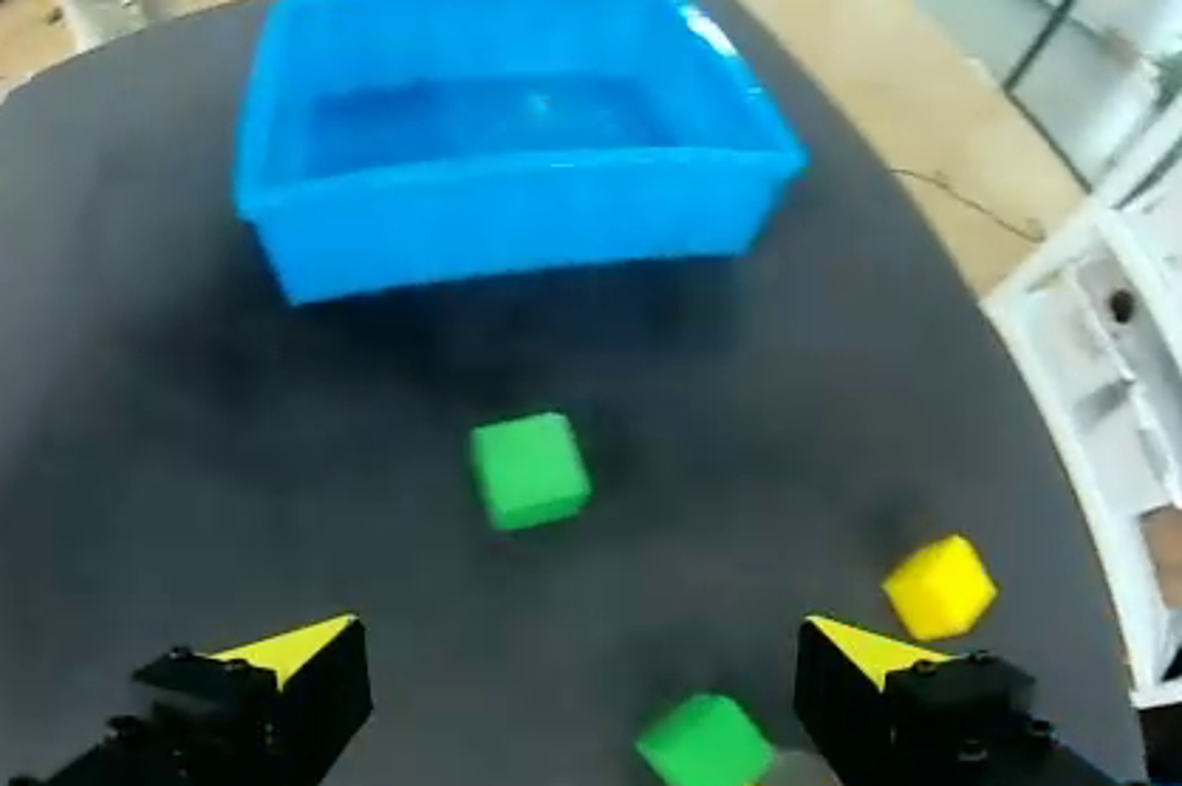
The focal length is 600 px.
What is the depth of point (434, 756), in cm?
17.2
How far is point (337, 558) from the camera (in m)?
0.194
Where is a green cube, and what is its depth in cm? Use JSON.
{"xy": [527, 467], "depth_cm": 19.4}
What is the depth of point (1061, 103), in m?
1.917
